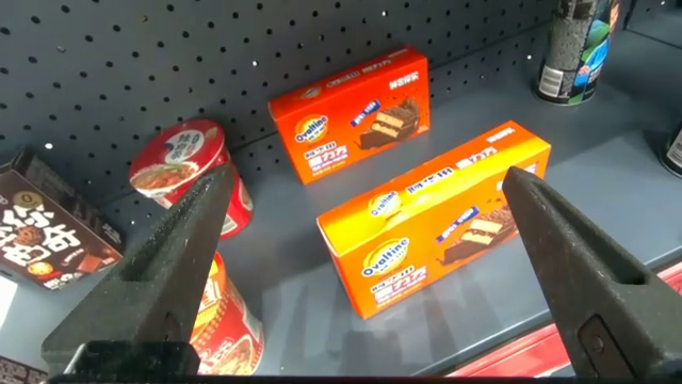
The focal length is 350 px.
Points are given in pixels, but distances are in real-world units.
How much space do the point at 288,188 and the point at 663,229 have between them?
0.364 m

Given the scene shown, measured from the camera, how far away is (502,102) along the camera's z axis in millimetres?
446

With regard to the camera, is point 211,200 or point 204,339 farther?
point 204,339

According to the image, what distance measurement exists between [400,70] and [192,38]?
0.675 ft

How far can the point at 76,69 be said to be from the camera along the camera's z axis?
12.16 inches

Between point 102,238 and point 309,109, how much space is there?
0.267 metres

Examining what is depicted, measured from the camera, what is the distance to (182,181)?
309 mm

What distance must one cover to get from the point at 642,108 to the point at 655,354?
460mm

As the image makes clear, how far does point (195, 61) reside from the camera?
340mm

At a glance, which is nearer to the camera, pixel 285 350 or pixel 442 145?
pixel 285 350

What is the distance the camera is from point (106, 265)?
1.328 feet

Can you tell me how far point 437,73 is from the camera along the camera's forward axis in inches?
17.24

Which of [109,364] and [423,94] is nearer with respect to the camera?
[109,364]

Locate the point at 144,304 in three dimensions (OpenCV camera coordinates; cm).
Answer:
(-3.9, 2.2, 7.0)

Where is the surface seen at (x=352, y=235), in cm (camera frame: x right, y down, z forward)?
(0.8, 2.6, 23.3)

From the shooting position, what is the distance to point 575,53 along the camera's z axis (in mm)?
366

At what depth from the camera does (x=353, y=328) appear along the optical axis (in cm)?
29.5
